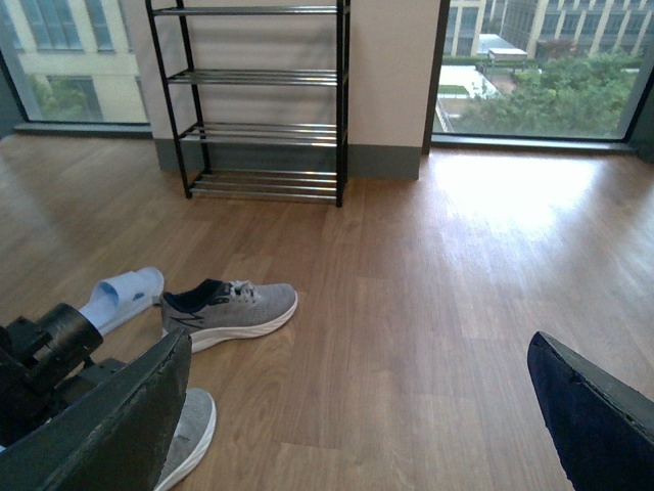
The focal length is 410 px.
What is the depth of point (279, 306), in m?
0.823
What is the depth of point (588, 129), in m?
1.735
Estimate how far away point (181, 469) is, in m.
0.556
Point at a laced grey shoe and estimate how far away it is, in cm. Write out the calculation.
Location: (219, 311)
Edges: (164, 325), (294, 292)
Size in pixels = √((294 - 164)² + (325 - 292)²) = 134 px
Actual size ≈ 26.2 cm
Distance from the camera = focal length × actual size / size in pixels = 410 × 26.2 / 134 = 80.2 cm
